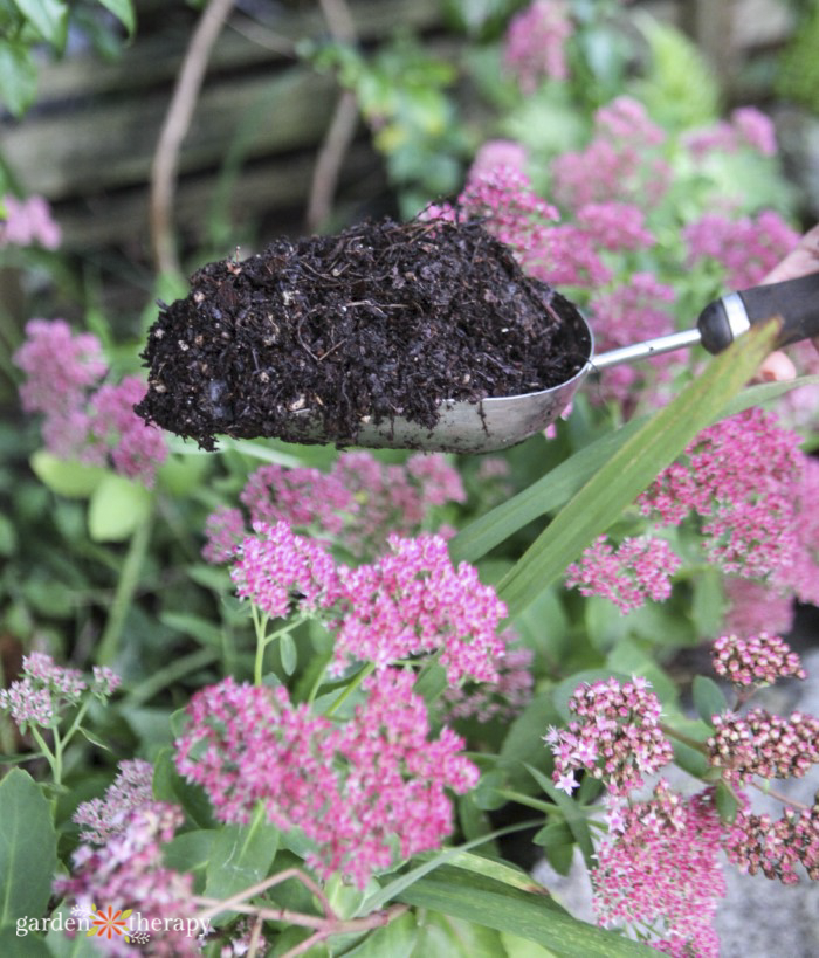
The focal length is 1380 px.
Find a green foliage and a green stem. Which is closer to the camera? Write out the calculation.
Green foliage: at (632, 470), depth ≈ 55.0 cm
Green stem: at (124, 593), depth ≈ 83.1 cm
Compare the depths: 55.0 < 83.1
Answer: green foliage
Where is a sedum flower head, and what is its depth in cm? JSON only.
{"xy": [329, 770], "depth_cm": 49.4}
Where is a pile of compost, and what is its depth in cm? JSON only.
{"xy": [353, 335], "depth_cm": 57.0}
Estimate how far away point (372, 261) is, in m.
0.587
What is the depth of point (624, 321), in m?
0.722
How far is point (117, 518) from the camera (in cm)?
80.2
